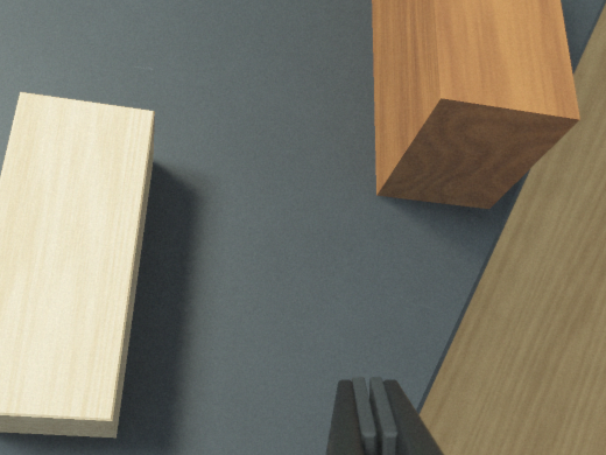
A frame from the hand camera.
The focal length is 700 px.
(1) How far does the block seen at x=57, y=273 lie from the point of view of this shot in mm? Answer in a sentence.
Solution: The block seen at x=57, y=273 is at a depth of 182 millimetres.
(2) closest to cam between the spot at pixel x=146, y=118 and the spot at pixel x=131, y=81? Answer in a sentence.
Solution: For the spot at pixel x=146, y=118 versus the spot at pixel x=131, y=81, closer to the camera is the spot at pixel x=146, y=118.
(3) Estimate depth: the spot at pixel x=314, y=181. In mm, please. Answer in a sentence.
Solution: The camera is separated from the spot at pixel x=314, y=181 by 243 millimetres.
